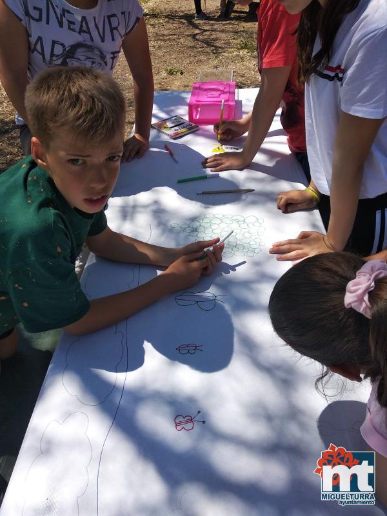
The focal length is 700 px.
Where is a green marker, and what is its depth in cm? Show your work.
Location: (197, 178)
Opposite edges: (176, 181), (218, 175)
Size in pixels = √((218 - 176)² + (181 - 175)²) = 42 px
Physical size ≈ 13.3 cm
Depth = focal length × physical size / size in pixels = 700 × 13.3 / 42 = 221.7 cm
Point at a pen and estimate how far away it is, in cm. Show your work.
Location: (226, 191)
Opposite edges: (196, 192), (254, 190)
Size in pixels = √((254 - 196)² + (192 - 190)²) = 58 px
Physical size ≈ 17.5 cm
Depth = focal length × physical size / size in pixels = 700 × 17.5 / 58 = 211.2 cm
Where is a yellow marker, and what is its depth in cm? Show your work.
Location: (221, 119)
Opposite edges: (218, 140), (223, 99)
Size in pixels = √((223 - 218)² + (140 - 99)²) = 41 px
Physical size ≈ 14.4 cm
Depth = focal length × physical size / size in pixels = 700 × 14.4 / 41 = 245.9 cm
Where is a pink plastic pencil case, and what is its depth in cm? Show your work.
Location: (211, 102)
Opposite edges: (188, 114), (235, 89)
Size in pixels = √((235 - 188)² + (114 - 89)²) = 53 px
Physical size ≈ 18.7 cm
Depth = focal length × physical size / size in pixels = 700 × 18.7 / 53 = 247.0 cm
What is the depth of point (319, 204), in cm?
206.8
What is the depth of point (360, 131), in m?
1.715
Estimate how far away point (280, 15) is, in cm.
197.0
